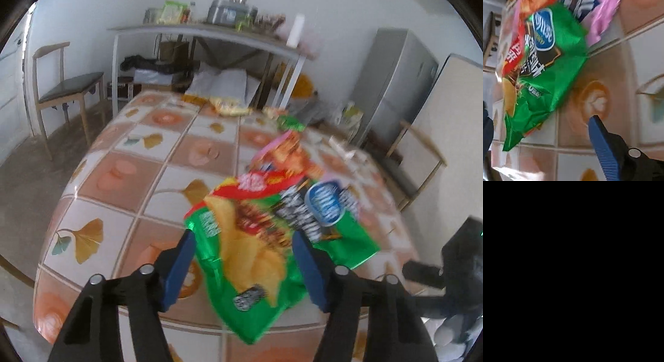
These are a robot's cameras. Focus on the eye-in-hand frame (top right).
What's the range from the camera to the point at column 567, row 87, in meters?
0.18 meters
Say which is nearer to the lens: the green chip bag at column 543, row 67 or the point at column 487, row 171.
The green chip bag at column 543, row 67
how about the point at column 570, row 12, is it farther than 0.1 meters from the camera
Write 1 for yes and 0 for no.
1
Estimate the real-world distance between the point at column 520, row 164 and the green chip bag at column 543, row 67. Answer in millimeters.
170 millimeters
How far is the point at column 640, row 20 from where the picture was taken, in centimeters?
14 centimeters
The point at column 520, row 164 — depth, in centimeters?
26 centimeters
